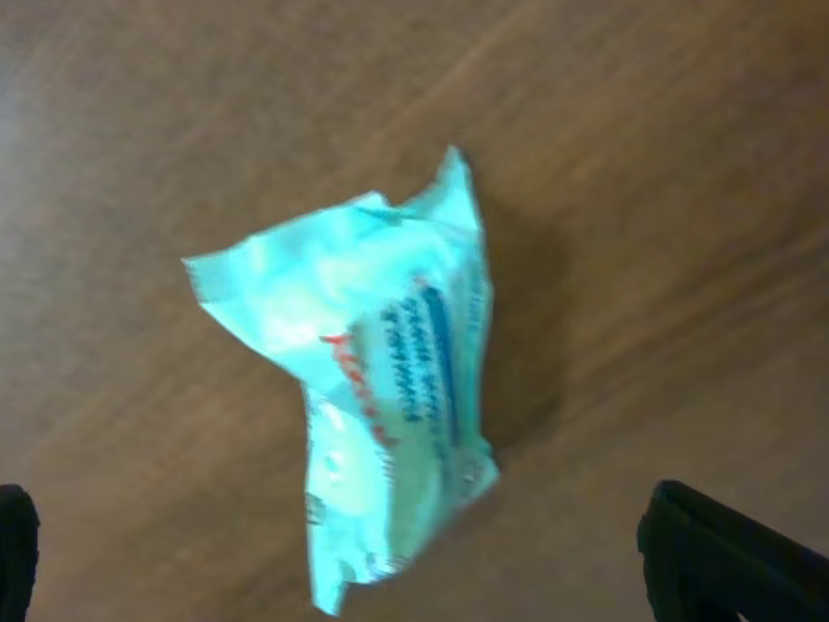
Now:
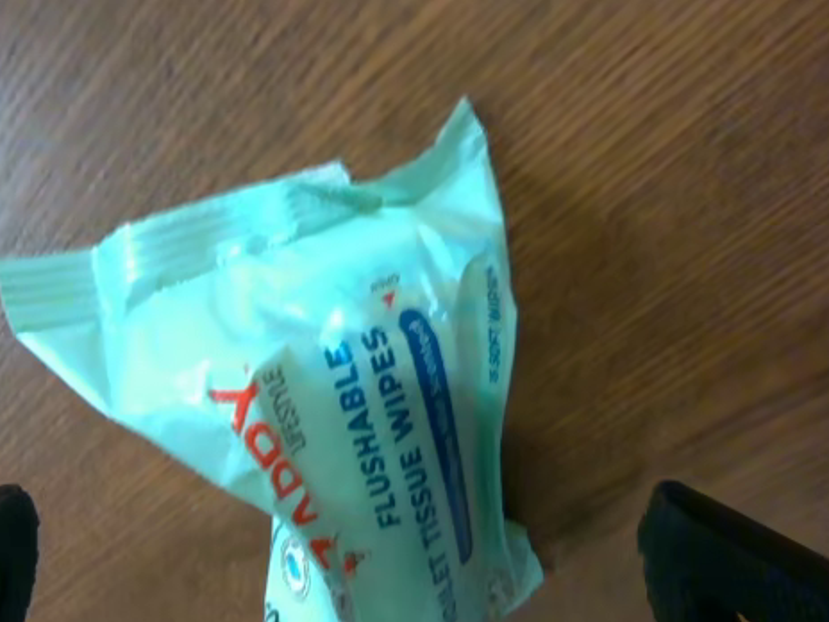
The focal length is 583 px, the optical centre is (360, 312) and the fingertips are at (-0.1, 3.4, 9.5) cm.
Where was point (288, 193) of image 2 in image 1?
[351, 214]
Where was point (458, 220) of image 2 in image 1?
[453, 230]
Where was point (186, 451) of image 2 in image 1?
[305, 372]
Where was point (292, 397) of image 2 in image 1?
[363, 339]
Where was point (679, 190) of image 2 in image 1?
[588, 209]
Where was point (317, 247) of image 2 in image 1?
[370, 247]
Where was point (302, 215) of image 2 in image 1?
[360, 227]
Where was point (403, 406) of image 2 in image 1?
[423, 345]
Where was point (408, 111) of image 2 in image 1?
[417, 155]
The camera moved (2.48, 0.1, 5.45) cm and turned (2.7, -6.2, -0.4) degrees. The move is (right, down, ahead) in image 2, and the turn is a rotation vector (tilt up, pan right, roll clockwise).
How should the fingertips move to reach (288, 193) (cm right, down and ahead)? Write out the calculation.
In image 1: (351, 214)
Lens distortion: small
With the camera's turn undone = (351, 214) rotated by (-2.7, 6.2, 0.4) degrees = (415, 242)
Shift in x = 415 - 288 = 127 px
Pixels from centre = 415 - 360 = 55 px
Depth = (focal length · move right - pixels from centre · move ahead) / shift = (583 · 2.48 - 55 · 5.45) / 127 = (1445.84 - 299.75) / 127 = 1146.09 / 127 = 9.0 cm
Right of the camera = (x - centre x) · depth / focal length = (288 - 360) · 9.0 / 583 = -1.1 cm
Down from the camera = (y - centre y) · depth / focal length = (193 - 312) · 9.0 / 583 = -1.8 cm
Offset = (right, down, depth) - fingertips = (-1.1, -1.8, 9.0) - (-0.1, 3.4, 9.5) = (-1.0, -5.2, -0.5) cm
Is that point where the fingertips would close? no
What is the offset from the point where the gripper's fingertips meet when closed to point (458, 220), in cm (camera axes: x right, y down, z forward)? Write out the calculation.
In image 1: (453, 230)
Lens distortion: small
With the camera's turn undone = (453, 230) rotated by (-2.7, 6.2, 0.4) degrees = (519, 257)
Shift in x = 519 - 458 = 61 px
Pixels from centre = 519 - 360 = 159 px
Depth = (focal length · move right - pixels from centre · move ahead) / shift = (583 · 2.48 - 159 · 5.45) / 61 = (1445.84 - 866.55) / 61 = 579.29 / 61 = 9.5 cm
Right of the camera = (x - centre x) · depth / focal length = (458 - 360) · 9.5 / 583 = 1.6 cm
Down from the camera = (y - centre y) · depth / focal length = (220 - 312) · 9.5 / 583 = -1.5 cm
Offset = (right, down, depth) - fingertips = (1.6, -1.5, 9.5) - (-0.1, 3.4, 9.5) = (1.7, -4.9, 0.0) cm
Is that point where the fingertips would close? no
